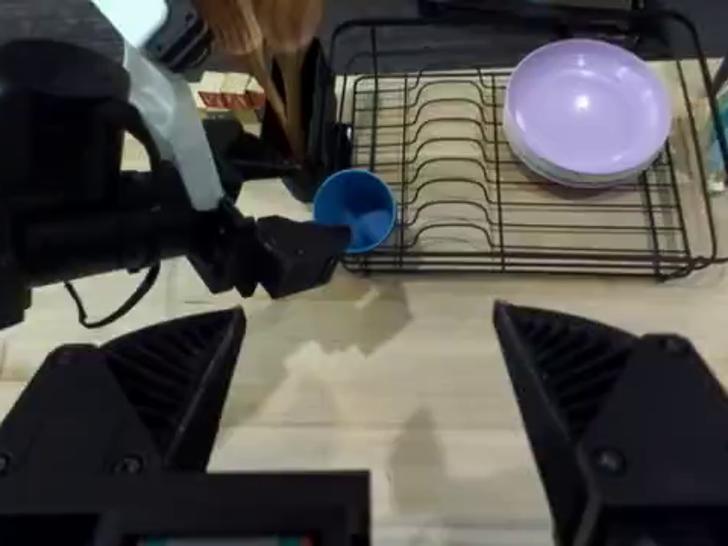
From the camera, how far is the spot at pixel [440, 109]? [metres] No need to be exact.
Somewhere near 0.69m.
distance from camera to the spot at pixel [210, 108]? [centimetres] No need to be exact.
About 69cm from the camera.
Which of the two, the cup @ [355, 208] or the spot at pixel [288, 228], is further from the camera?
The cup @ [355, 208], I'd say.
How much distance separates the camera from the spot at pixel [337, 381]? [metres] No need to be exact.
0.58m.
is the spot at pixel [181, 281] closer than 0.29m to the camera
No
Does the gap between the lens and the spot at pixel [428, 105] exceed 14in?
Yes
